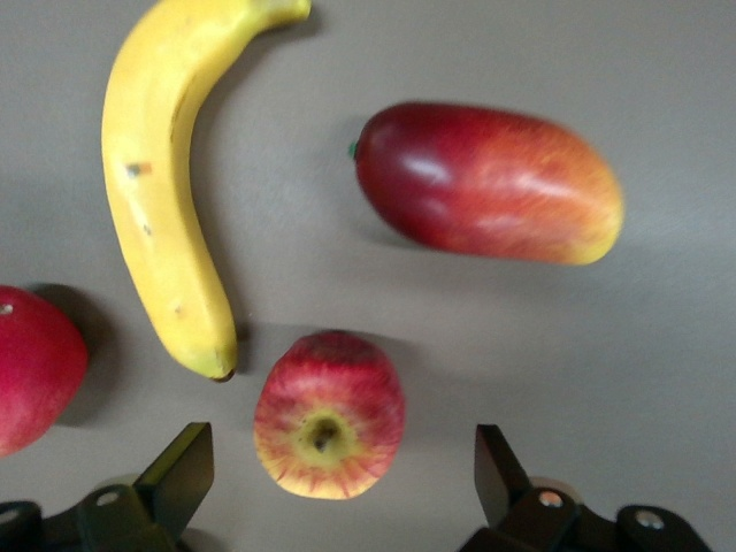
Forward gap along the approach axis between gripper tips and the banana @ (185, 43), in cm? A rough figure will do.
4 centimetres
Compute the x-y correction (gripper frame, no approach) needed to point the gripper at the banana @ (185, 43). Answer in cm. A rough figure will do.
7 centimetres left and 16 centimetres up
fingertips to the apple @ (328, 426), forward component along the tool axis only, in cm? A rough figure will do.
2 centimetres
